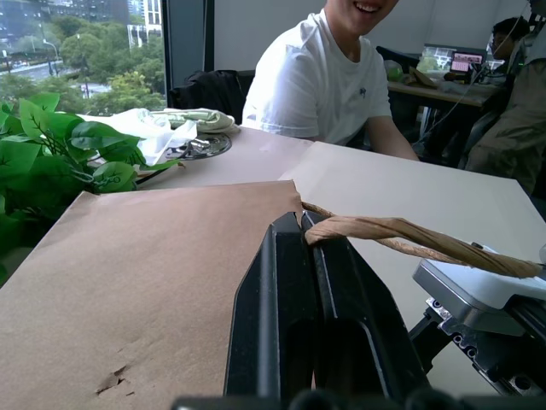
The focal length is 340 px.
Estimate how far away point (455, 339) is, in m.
0.158
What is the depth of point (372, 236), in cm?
7.4
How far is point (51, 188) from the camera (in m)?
0.360
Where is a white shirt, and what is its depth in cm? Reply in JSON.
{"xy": [310, 93], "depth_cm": 82.4}
